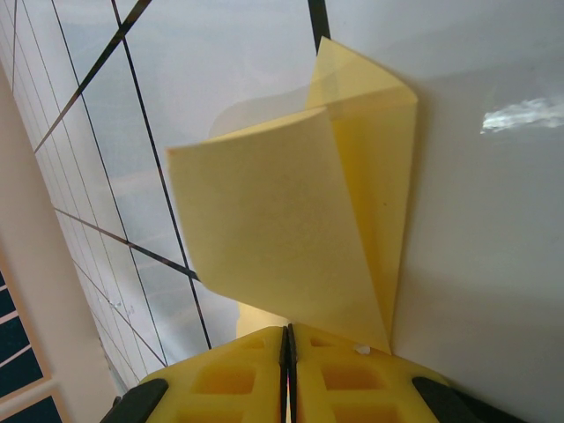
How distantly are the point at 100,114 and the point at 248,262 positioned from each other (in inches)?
6.06

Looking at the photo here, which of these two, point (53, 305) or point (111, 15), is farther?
point (53, 305)

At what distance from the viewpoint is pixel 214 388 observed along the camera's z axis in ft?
0.231

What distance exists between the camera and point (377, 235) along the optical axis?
0.213 feet

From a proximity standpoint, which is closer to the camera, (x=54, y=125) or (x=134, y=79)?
(x=134, y=79)

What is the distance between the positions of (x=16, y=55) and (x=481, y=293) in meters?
0.520

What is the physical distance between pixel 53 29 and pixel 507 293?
27.4 centimetres

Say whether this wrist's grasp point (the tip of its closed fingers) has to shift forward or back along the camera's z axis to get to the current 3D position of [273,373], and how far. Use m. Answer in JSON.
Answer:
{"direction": "back", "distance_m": 0.028}

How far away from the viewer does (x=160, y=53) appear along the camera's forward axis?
0.111m

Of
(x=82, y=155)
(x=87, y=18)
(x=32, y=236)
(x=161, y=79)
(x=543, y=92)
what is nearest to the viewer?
(x=543, y=92)

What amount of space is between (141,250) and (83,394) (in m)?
0.707

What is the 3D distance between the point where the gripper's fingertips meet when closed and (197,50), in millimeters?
83

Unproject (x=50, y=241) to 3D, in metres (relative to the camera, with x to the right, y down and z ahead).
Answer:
(-0.439, 0.051, 0.656)

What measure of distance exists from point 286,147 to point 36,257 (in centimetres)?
74.5

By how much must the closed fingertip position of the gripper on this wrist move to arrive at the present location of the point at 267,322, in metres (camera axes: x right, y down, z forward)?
(-0.006, -0.002, 0.011)

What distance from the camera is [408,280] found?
6.3 centimetres

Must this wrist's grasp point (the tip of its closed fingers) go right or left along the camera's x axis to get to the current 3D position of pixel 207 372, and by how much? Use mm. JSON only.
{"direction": "left", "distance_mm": 17}

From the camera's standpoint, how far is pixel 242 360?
0.071 meters

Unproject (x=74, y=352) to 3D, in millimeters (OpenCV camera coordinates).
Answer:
(-424, 280, 706)

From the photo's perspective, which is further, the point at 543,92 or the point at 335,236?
the point at 335,236

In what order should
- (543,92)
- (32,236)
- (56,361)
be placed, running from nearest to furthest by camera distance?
(543,92) → (32,236) → (56,361)

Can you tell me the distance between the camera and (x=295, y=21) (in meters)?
0.065

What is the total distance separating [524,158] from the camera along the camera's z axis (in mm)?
43

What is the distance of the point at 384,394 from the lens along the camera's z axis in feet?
0.190

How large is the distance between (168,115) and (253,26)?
0.058 m

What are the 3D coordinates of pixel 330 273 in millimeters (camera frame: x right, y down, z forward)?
(10, 13, 75)

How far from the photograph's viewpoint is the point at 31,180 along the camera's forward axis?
0.628 metres
